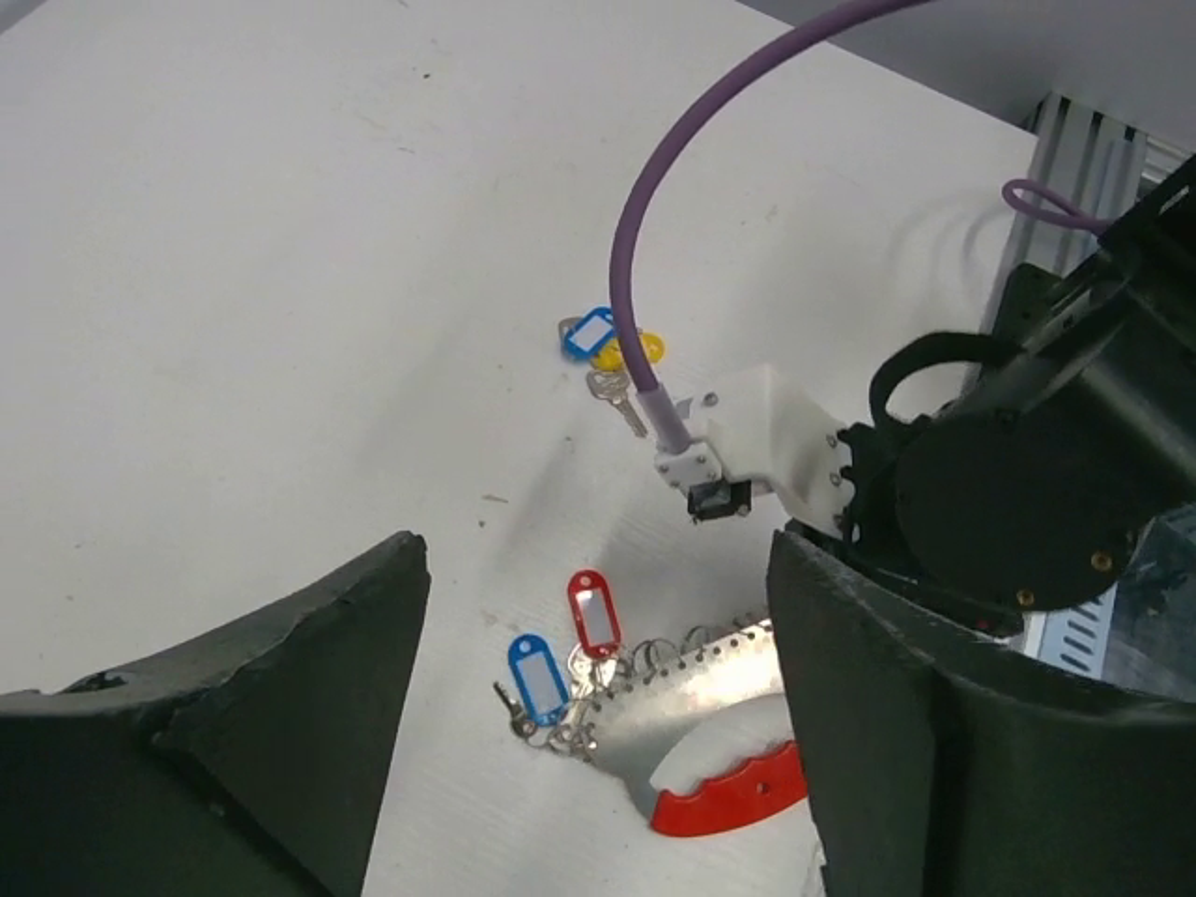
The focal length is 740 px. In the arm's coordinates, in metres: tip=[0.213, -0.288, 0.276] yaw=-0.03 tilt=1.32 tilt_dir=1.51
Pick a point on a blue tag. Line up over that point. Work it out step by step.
Blue tag: pixel (533, 664)
Where the gripper would land: (543, 699)
Error right in the picture ~ -0.006 m
Error up in the picture ~ 0.018 m
Picture right, in the arm's axes = (cos(yaw), sin(yaw)) = (cos(-0.03), sin(-0.03)) = (1.000, -0.030)
Picture up, in the arm's axes = (-sin(yaw), cos(yaw)) = (0.030, 1.000)
Move = error right * picture right + error up * picture up = -0.006 * (1.000, -0.030) + 0.018 * (0.030, 1.000) = (-0.005, 0.018) m
Goal = tip + move = (0.213, -0.288) + (-0.005, 0.018) = (0.208, -0.270) m
Distance to move = sqrt((-0.005)**2 + 0.018**2) = 0.019 m
Lined up before moving (within 0.02 m)? 0.019 < 0.02, so yes
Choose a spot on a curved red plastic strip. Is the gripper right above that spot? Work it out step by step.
Curved red plastic strip: pixel (729, 802)
Where the gripper would land: (543, 699)
Error right in the picture ~ 0.095 m
Error up in the picture ~ -0.047 m
Picture right, in the arm's axes = (cos(yaw), sin(yaw)) = (cos(-0.03), sin(-0.03)) = (1.000, -0.030)
Picture up, in the arm's axes = (-sin(yaw), cos(yaw)) = (0.030, 1.000)
Move = error right * picture right + error up * picture up = 0.095 * (1.000, -0.030) + (-0.047) * (0.030, 1.000) = (0.094, -0.050) m
Goal = tip + move = (0.213, -0.288) + (0.094, -0.050) = (0.307, -0.338) m
Distance to move = sqrt(0.094**2 + (-0.050)**2) = 0.106 m
Lined up (within 0.02 m)? 0.106 >= 0.02, so no
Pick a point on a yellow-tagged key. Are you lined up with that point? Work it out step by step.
Yellow-tagged key: pixel (604, 355)
Where the gripper would land: (543, 699)
Error right in the picture ~ 0.029 m
Error up in the picture ~ 0.206 m
Picture right, in the arm's axes = (cos(yaw), sin(yaw)) = (cos(-0.03), sin(-0.03)) = (1.000, -0.030)
Picture up, in the arm's axes = (-sin(yaw), cos(yaw)) = (0.030, 1.000)
Move = error right * picture right + error up * picture up = 0.029 * (1.000, -0.030) + 0.206 * (0.030, 1.000) = (0.035, 0.205) m
Goal = tip + move = (0.213, -0.288) + (0.035, 0.205) = (0.248, -0.083) m
Distance to move = sqrt(0.035**2 + 0.205**2) = 0.208 m
Lined up (within 0.02 m)? 0.208 >= 0.02, so no
